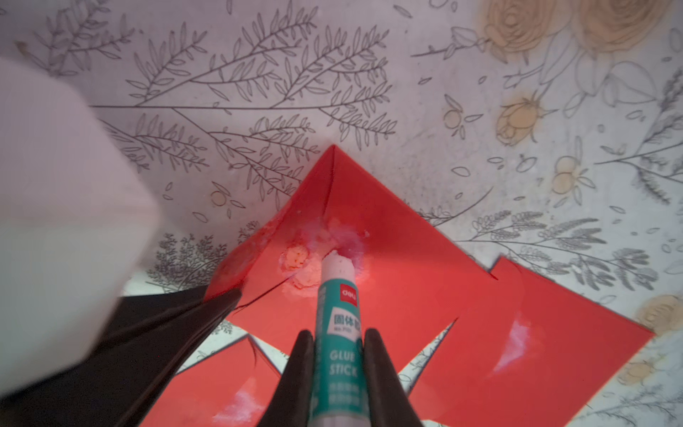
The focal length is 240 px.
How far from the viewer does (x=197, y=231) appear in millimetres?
115

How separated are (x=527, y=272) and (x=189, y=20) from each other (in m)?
0.19

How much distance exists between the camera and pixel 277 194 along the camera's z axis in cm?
11.9

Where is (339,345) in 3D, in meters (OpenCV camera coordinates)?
(0.001, 0.043, 0.081)

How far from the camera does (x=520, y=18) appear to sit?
9.5cm

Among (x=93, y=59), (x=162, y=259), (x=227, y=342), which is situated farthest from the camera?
(x=227, y=342)

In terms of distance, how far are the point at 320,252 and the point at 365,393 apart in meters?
0.07

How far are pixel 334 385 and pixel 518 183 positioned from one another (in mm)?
116

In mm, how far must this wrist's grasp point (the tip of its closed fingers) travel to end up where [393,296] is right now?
56

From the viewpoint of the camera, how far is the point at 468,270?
137 millimetres

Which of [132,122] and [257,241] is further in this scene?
[257,241]

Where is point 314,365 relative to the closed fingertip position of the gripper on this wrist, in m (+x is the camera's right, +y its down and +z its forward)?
(-0.008, -0.004, -0.019)

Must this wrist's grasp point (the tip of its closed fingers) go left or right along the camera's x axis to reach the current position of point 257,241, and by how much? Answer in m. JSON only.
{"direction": "left", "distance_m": 0.044}

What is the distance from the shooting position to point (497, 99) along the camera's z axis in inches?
4.10

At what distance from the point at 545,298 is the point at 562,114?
9.1 cm

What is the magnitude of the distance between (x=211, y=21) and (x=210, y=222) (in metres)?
0.08

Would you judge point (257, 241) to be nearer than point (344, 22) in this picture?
No

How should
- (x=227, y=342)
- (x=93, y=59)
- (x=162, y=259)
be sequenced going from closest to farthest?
(x=93, y=59), (x=162, y=259), (x=227, y=342)

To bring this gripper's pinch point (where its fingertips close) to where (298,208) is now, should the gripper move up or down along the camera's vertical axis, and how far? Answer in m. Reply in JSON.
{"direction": "up", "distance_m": 0.051}

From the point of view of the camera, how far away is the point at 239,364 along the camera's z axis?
0.504 ft

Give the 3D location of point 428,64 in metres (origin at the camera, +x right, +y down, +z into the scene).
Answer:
(0.038, -0.056, 0.099)

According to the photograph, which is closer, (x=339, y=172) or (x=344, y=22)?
(x=344, y=22)

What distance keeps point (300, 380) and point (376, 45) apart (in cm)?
11.2

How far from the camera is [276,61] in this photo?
9.7cm

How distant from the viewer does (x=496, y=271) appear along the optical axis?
130mm

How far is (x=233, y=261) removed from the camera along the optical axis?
0.13 meters

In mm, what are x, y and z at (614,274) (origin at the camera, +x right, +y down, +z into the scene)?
(152, 33, 131)
